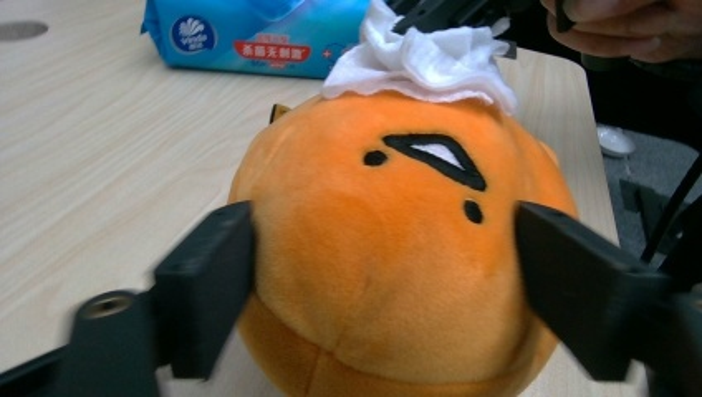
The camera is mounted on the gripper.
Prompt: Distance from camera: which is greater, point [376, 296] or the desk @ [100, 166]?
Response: desk @ [100, 166]

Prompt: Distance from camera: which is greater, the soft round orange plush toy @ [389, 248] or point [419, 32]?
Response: point [419, 32]

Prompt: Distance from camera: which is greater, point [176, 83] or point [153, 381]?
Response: point [176, 83]

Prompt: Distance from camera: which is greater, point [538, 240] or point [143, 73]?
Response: point [143, 73]

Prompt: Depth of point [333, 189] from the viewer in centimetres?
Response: 8.0

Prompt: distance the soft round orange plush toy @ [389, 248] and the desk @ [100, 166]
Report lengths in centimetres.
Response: 21.8

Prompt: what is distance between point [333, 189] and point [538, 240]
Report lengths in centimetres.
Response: 4.7

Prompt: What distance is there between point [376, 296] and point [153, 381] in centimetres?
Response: 4.1

